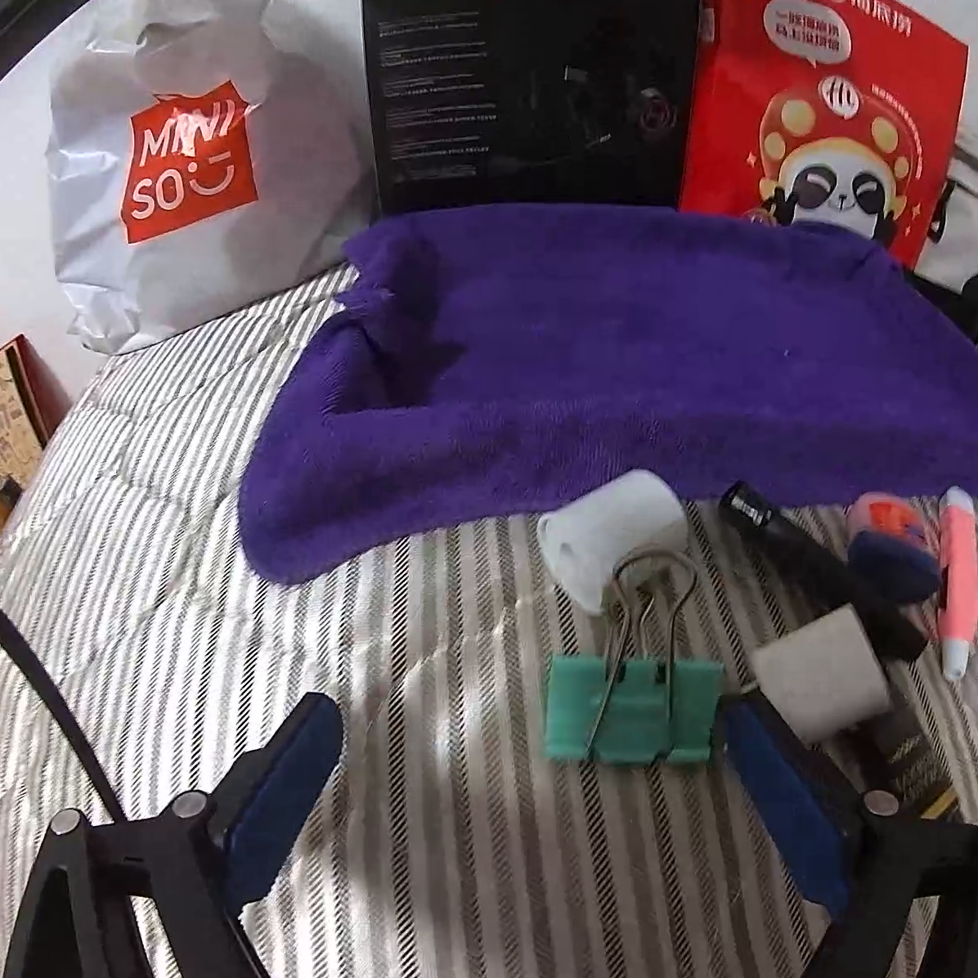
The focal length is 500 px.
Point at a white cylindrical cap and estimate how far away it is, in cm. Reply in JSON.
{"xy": [615, 536], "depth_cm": 12.3}
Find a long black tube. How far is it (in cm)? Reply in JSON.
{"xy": [815, 564], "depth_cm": 13.0}
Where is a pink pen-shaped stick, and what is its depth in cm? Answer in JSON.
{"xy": [962, 580], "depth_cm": 13.1}
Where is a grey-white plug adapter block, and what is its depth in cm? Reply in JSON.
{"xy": [823, 675], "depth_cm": 10.0}
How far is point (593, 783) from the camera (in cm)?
11.3
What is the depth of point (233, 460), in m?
0.18
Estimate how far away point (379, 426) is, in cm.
12.9
